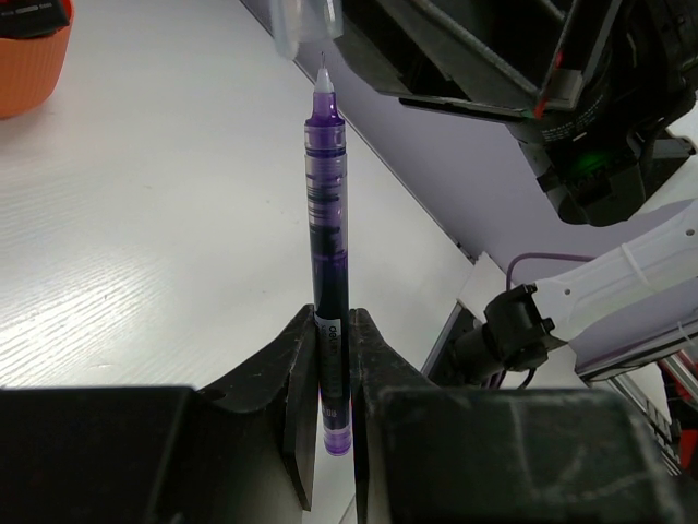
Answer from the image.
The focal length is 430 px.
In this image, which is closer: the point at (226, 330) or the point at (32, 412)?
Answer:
the point at (32, 412)
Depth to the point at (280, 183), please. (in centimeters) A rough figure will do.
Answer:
about 55 centimeters
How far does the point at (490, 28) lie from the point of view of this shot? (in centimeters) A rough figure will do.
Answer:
about 11 centimeters
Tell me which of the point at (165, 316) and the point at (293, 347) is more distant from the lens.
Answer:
the point at (165, 316)
